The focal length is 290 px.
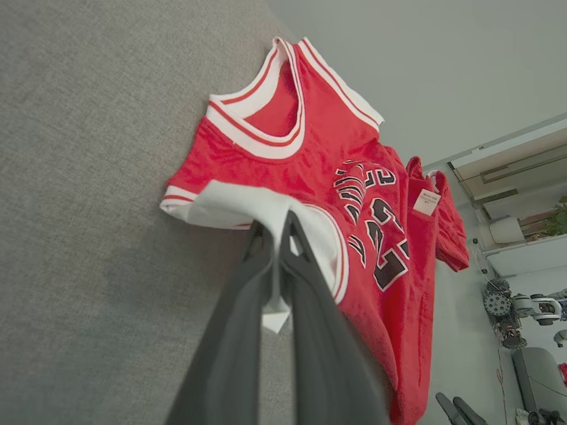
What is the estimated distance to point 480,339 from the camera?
226.7cm

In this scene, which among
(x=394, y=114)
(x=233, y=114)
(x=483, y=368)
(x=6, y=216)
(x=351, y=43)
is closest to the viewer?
(x=6, y=216)

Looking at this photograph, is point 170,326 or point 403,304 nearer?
point 170,326

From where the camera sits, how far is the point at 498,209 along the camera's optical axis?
3.867 meters

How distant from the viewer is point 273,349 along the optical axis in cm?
20.4

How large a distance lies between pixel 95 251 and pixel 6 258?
0.033 m

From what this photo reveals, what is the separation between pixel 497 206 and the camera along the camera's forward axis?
3868 mm

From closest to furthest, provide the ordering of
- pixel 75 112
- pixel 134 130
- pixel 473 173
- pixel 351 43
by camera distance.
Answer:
pixel 75 112 < pixel 134 130 < pixel 351 43 < pixel 473 173

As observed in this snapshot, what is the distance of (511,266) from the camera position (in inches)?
136.18

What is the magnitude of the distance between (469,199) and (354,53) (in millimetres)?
3944

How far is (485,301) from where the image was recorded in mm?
2720

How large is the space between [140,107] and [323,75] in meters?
0.238

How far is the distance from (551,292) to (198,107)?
421.1 centimetres

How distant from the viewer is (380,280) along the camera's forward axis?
30.3 cm

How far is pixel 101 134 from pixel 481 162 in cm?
452.9

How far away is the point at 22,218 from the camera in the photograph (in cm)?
11.3

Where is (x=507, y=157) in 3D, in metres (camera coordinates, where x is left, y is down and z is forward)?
(-2.790, -0.682, 3.664)

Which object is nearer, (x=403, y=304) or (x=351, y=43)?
(x=403, y=304)

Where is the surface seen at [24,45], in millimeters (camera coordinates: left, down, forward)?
(122, -79, 121)

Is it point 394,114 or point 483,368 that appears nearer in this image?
point 394,114

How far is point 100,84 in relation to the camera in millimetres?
144

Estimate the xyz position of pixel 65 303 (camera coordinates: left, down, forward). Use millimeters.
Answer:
(98, 41, 122)

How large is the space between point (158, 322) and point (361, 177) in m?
0.235
